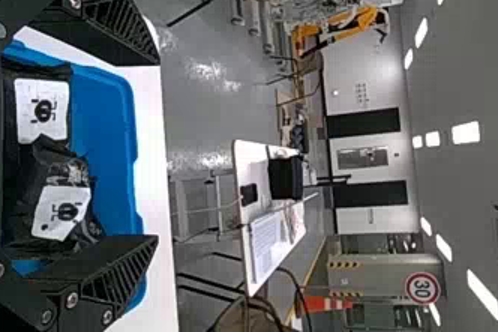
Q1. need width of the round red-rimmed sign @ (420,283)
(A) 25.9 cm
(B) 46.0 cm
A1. (B)

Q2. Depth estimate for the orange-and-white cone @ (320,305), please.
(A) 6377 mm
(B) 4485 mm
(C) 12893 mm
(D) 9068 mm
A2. (B)

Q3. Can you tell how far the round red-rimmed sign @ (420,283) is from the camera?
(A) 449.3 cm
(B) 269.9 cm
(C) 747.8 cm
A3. (A)

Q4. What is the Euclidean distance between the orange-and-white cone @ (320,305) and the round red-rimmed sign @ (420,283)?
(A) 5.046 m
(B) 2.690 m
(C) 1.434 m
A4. (C)

